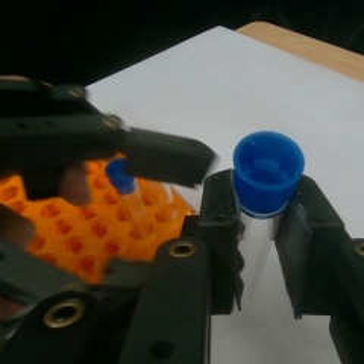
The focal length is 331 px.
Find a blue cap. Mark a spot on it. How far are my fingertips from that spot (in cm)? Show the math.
Where the fingertips would meet: pixel (250, 200), depth ≈ 11.2 cm
Blue cap: pixel (269, 173), depth ≈ 8.9 cm
Ahead = object depth − fingertip depth = 8.9 − 11.2 = -2.3 cm
Right of the fingertips ≈ 0.3 cm
Down from the fingertips ≈ -0.9 cm
Total distance = √(ahead² + right² + down²) = √((-2.3)² + 0.3² + (-0.9)²) = 2.5 cm
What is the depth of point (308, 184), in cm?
9.4
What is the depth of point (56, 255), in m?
0.234
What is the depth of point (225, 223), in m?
0.076
